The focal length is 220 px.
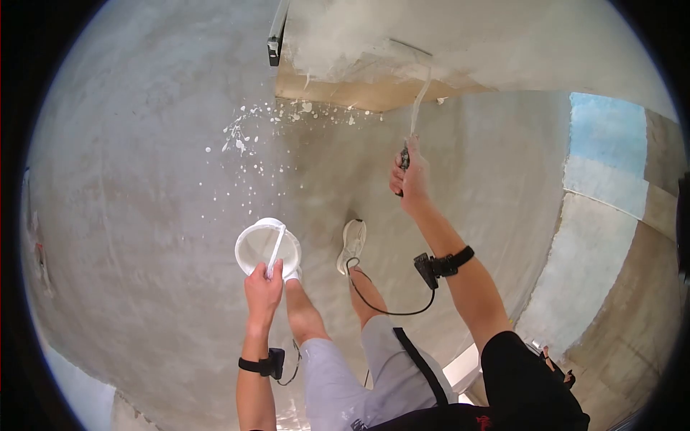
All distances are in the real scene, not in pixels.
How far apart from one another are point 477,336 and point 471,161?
126.8 cm

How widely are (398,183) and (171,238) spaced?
104.1 centimetres

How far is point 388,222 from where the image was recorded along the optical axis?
1165 mm

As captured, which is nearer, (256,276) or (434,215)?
(434,215)

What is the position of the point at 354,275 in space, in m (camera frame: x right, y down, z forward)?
(-0.009, 0.182, 0.834)

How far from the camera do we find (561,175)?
2.086m

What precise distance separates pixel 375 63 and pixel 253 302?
57.8 centimetres

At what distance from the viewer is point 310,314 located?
732 millimetres

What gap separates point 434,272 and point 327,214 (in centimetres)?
71.6

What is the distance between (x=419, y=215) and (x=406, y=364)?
402 mm

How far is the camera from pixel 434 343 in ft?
5.940

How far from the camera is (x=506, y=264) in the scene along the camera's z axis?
1966mm

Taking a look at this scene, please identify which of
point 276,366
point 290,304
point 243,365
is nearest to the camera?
point 243,365

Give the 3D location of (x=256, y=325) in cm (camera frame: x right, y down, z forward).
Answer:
(-19.1, 18.6, 36.1)

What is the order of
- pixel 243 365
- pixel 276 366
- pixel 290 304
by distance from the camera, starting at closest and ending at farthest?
pixel 243 365 → pixel 276 366 → pixel 290 304

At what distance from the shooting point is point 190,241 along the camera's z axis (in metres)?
0.821

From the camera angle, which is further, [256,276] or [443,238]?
[256,276]

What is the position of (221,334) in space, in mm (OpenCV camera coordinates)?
(-808, 637, 1023)

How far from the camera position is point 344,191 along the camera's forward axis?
1.031 m

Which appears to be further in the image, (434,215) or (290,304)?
(290,304)

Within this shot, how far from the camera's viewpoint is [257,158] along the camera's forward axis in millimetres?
828

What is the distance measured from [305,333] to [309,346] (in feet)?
0.192

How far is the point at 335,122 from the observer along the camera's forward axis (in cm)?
88.4
